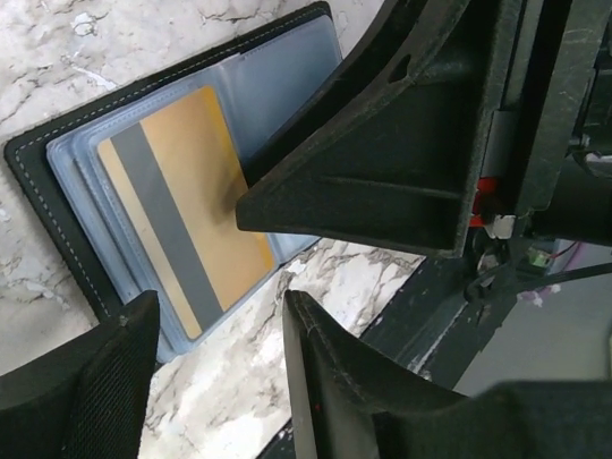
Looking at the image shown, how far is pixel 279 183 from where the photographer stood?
17.6 cm

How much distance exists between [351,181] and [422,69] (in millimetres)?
43

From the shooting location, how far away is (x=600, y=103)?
0.157 metres

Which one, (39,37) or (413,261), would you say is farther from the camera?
(413,261)

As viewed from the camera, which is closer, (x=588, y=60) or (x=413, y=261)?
(x=588, y=60)

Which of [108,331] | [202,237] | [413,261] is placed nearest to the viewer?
[108,331]

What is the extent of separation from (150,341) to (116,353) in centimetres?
3.0

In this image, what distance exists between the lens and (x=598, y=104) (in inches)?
6.19

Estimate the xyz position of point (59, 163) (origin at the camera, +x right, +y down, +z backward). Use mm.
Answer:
(-78, -21, -148)

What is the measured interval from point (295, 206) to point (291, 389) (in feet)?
0.250

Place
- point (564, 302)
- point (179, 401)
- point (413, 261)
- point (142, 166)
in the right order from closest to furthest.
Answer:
point (142, 166) → point (179, 401) → point (413, 261) → point (564, 302)

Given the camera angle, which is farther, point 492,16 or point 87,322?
point 87,322

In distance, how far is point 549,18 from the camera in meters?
0.140

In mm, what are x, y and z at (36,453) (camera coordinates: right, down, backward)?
(-31, 26, -53)

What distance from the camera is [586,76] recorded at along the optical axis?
0.470ft

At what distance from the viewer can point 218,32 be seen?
0.194 meters

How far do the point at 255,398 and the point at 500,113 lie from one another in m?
0.172

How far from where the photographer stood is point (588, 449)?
0.110 feet

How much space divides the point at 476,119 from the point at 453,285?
0.239m

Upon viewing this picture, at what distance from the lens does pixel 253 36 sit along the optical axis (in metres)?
0.204

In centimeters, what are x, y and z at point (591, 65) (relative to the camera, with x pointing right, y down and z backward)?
(7.5, -4.4, -14.2)

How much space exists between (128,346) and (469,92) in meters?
0.119

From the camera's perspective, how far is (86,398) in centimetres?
7.2
